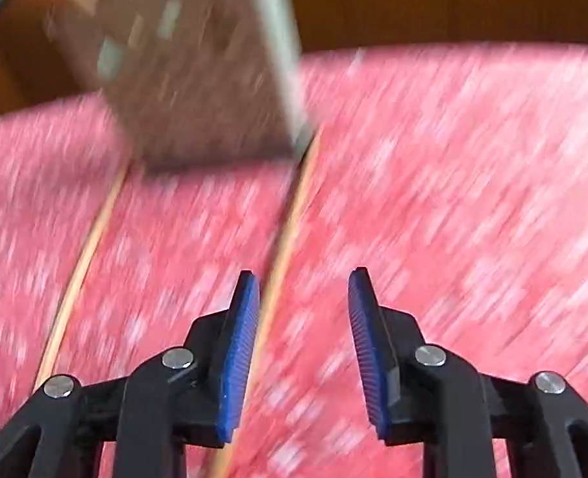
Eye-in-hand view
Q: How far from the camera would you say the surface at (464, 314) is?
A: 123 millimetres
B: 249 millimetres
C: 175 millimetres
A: C
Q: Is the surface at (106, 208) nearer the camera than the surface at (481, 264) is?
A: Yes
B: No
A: B
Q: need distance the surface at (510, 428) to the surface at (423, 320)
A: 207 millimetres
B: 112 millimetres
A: B
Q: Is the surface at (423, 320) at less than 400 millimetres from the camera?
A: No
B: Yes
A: B
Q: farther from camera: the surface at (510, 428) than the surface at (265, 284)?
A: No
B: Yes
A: A
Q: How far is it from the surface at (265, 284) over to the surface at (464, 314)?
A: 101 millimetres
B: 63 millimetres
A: A
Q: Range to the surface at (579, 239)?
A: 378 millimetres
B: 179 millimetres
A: B
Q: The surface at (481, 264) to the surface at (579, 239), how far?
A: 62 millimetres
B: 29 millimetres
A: A
